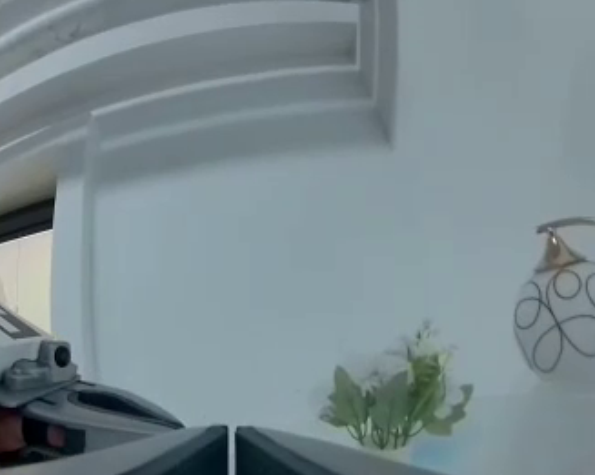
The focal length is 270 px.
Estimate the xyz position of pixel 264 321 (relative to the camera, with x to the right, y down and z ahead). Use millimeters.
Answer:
(-76, 204, 649)

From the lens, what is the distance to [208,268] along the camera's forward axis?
0.674m

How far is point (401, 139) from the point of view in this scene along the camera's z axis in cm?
81.1

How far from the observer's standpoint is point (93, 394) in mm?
144

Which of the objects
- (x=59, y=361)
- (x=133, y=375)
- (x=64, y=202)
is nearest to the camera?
(x=59, y=361)

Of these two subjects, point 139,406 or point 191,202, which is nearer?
point 139,406

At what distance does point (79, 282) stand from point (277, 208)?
1.891 feet

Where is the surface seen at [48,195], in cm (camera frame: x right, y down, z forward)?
(-106.6, -24.4, 91.2)

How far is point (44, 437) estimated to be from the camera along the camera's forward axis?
88 millimetres

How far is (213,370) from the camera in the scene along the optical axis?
589mm

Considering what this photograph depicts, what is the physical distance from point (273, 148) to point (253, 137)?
7.2 centimetres

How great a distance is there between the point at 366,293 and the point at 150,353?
0.578m

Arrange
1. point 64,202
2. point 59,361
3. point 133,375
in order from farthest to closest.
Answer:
point 64,202
point 133,375
point 59,361

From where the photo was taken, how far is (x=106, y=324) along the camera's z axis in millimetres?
581

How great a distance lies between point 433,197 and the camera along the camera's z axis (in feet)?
2.607

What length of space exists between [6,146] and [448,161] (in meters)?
1.478

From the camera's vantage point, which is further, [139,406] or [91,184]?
[91,184]

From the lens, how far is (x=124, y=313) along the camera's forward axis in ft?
1.968

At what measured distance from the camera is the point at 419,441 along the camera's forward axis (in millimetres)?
241

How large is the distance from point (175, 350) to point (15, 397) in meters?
0.552

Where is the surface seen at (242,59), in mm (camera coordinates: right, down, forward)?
(-163, -644, 925)

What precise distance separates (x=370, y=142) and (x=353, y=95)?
7.82 inches
